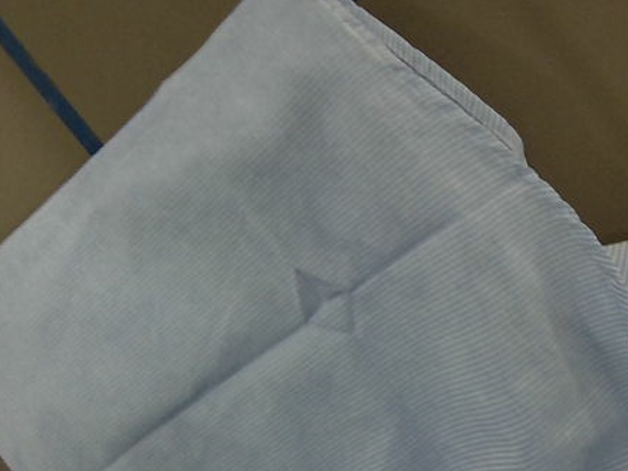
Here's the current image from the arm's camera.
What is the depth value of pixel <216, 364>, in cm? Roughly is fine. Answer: 33 cm
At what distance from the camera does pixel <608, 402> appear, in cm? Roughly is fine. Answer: 26 cm
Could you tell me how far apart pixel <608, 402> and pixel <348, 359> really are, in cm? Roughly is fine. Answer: 11 cm
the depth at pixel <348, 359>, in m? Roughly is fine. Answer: 0.30 m
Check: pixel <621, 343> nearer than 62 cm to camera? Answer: Yes
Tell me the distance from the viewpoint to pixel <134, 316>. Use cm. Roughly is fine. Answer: 34 cm
